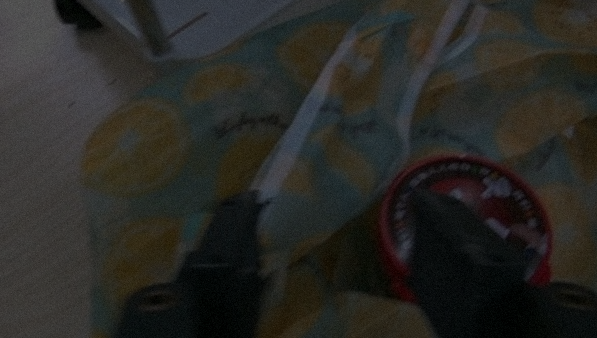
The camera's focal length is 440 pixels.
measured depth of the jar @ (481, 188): 7.0 inches
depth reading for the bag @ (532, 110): 8.7 inches
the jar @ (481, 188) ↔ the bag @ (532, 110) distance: 2.8 inches
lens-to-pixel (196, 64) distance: 8.5 inches
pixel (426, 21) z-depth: 8.6 inches
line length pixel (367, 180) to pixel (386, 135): 0.9 inches
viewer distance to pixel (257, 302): 3.4 inches
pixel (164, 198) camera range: 7.4 inches
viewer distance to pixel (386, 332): 5.9 inches
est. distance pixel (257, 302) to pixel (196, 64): 6.2 inches
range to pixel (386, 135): 7.7 inches
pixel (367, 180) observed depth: 7.3 inches
